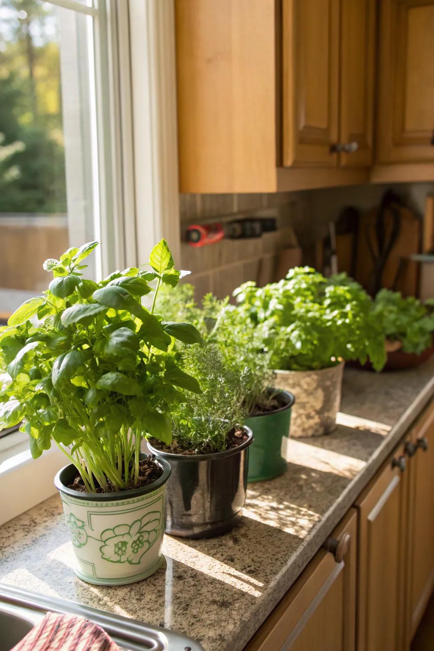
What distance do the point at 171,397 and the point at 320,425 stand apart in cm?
72

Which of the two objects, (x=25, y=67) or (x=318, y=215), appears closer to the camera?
(x=25, y=67)

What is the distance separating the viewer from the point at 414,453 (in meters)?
1.74

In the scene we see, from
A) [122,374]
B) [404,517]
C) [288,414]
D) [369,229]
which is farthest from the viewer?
[369,229]

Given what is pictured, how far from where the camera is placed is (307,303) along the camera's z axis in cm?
149

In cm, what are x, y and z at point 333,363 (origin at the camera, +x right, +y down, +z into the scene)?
(27, 9, 153)

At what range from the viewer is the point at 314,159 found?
1.74m

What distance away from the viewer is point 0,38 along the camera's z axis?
132cm

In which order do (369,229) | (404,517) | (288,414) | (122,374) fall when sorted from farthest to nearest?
(369,229)
(404,517)
(288,414)
(122,374)

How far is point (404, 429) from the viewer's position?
166 cm

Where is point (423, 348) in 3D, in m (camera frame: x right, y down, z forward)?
(0.63, 0.07, 2.03)

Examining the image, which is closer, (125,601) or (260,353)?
(125,601)

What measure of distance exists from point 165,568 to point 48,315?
1.40 ft

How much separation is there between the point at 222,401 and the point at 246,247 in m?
1.20

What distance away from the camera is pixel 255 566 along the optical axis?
39.9 inches

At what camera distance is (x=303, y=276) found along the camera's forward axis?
1542 millimetres

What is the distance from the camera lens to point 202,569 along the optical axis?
3.30 feet

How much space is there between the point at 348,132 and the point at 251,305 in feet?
2.57

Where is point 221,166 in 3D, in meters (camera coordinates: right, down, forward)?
(0.01, -0.39, 1.62)

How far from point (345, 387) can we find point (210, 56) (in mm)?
971

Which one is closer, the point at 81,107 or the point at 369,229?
the point at 81,107

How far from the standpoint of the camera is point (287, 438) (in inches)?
52.6

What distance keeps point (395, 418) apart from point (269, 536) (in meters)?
0.68
